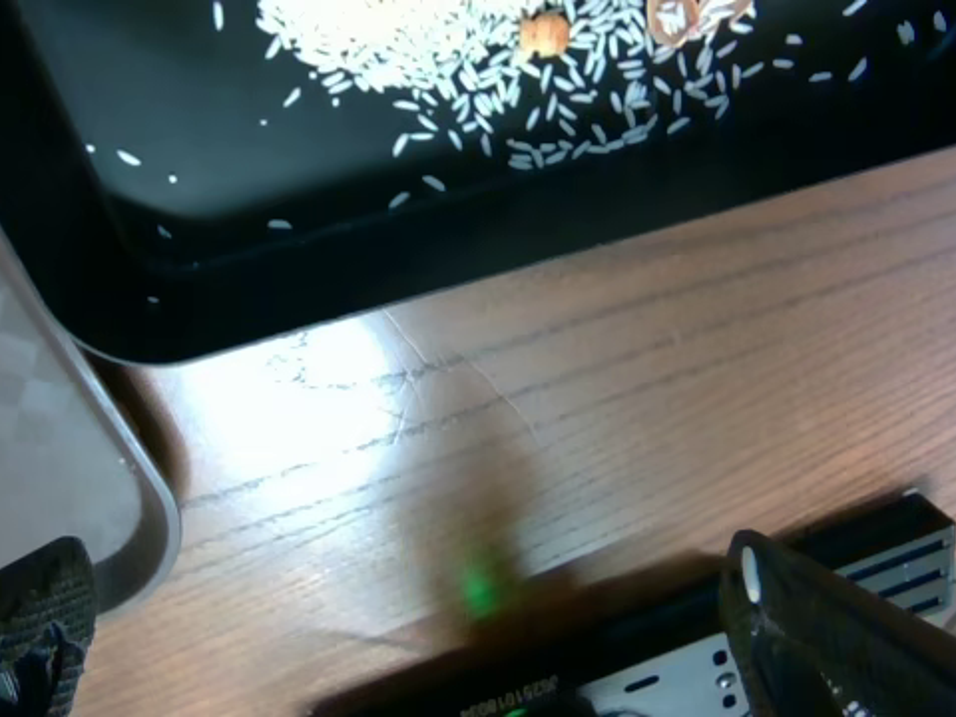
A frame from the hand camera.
claw alignment to the black tray at (168,275): 66 mm left; 15 mm up
the black tray at (168,275) offset from the gripper tips along pointing direction: 107 mm
